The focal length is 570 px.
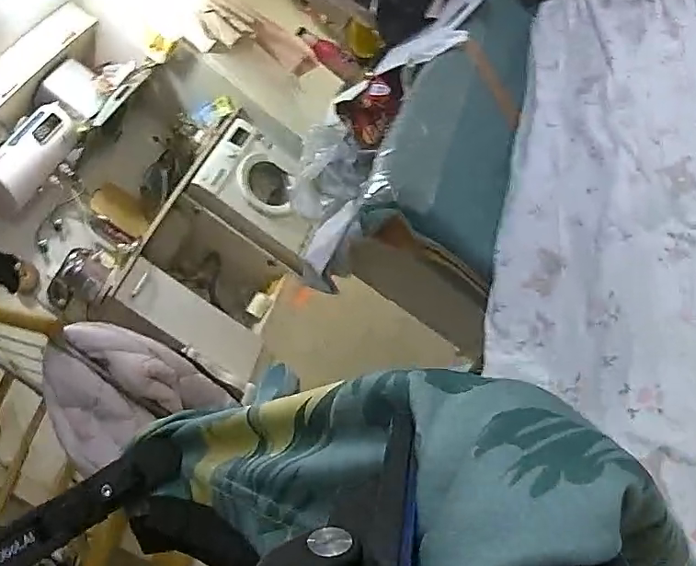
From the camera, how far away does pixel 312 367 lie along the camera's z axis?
2371 mm

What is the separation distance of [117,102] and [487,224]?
9.005 ft

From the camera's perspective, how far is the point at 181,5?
2.901m

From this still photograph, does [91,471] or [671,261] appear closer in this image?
[671,261]

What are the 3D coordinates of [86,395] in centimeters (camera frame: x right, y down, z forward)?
(-72.8, 30.0, 142.5)

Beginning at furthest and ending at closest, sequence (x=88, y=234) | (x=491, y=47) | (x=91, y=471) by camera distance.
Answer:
1. (x=88, y=234)
2. (x=91, y=471)
3. (x=491, y=47)

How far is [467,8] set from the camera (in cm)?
101.4

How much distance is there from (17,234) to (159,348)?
1.794 meters

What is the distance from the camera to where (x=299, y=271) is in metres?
3.071

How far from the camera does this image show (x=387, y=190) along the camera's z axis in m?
0.710

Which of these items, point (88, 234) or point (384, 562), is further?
point (88, 234)

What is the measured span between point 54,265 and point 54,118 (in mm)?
799

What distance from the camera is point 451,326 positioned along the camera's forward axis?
1.242 metres

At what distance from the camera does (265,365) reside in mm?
2707

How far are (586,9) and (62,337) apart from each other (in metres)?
1.555

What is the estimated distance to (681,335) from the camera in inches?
18.98

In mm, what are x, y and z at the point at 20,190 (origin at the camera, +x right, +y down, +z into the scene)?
(-1727, -468, 2577)

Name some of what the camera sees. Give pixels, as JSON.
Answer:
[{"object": "cloth", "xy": [519, 467]}]
